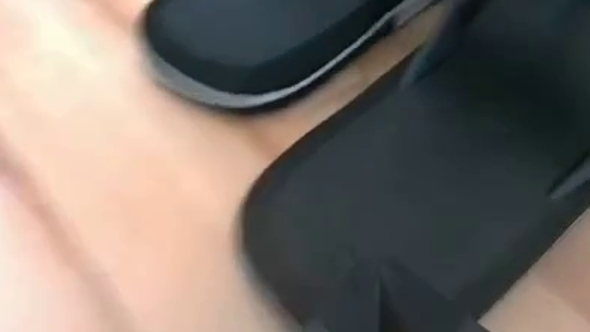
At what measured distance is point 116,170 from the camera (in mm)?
190

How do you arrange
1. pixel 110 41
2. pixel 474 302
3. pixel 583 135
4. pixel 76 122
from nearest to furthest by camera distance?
pixel 474 302
pixel 583 135
pixel 76 122
pixel 110 41

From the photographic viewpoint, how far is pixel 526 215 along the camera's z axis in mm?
162

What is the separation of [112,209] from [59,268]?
0.085 feet

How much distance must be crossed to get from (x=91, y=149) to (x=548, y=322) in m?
0.178

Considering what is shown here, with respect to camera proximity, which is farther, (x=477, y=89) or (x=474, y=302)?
(x=477, y=89)

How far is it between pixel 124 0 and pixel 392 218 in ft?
0.586

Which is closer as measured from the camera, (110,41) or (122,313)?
(122,313)

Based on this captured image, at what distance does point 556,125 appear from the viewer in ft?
0.585

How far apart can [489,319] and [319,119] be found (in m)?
0.103

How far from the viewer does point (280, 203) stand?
0.171 meters

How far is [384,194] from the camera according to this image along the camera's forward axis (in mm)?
169

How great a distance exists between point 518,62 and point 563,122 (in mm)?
31

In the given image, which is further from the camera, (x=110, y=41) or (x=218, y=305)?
(x=110, y=41)

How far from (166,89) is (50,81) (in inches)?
1.93

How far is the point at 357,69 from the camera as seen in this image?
8.93 inches

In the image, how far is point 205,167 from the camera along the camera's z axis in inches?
7.55

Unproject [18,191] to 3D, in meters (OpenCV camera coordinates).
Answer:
(-0.100, 0.009, 0.184)

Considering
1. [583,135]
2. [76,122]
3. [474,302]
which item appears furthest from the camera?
[76,122]

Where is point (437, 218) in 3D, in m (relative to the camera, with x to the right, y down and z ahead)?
(0.048, 0.018, 0.163)

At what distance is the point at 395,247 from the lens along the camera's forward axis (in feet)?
0.519

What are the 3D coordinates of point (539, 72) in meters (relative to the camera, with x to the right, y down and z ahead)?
(0.098, -0.037, 0.190)

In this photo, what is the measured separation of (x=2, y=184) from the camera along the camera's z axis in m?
0.186
